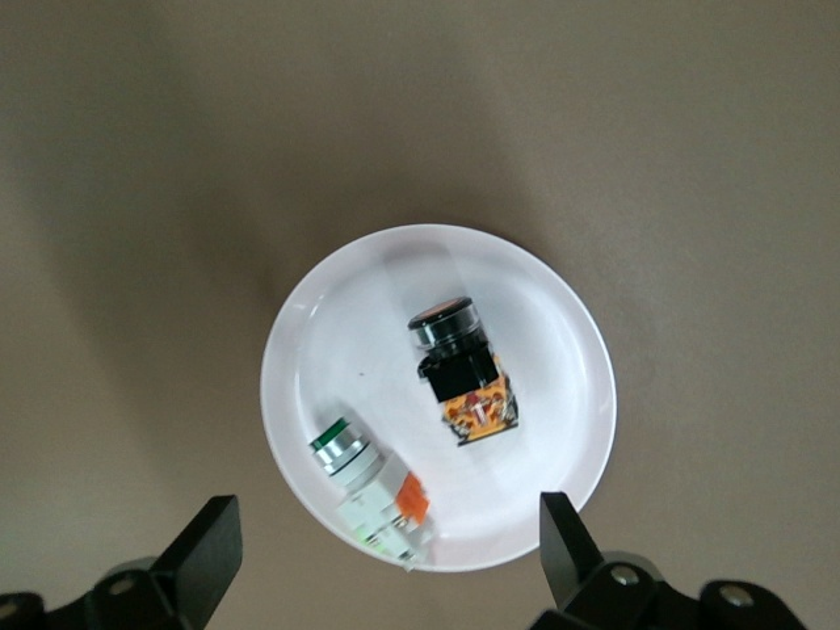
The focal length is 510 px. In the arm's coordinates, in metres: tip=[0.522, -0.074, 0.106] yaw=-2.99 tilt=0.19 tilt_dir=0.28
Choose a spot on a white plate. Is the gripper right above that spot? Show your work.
White plate: pixel (343, 357)
Going straight down, the gripper lands at: (433, 412)
Offset right in the image ≈ -0.053 m
Offset up in the image ≈ 0.021 m
Image right, in the arm's axes = (cos(yaw), sin(yaw)) = (cos(-2.99), sin(-2.99)) = (-0.989, -0.151)
Image up, in the arm's axes = (-sin(yaw), cos(yaw)) = (0.151, -0.989)
Move = offset right × image right + offset up × image up = -0.053 × (-0.989, -0.151) + 0.021 × (0.151, -0.989) = (0.056, -0.013) m
Goal = tip + move = (0.522, -0.074) + (0.056, -0.013) = (0.578, -0.087) m
Length of the move = √(0.056² + (-0.013)²) = 0.057 m
Lined up (within 0.02 m)? 0.057 ≥ 0.02, so no
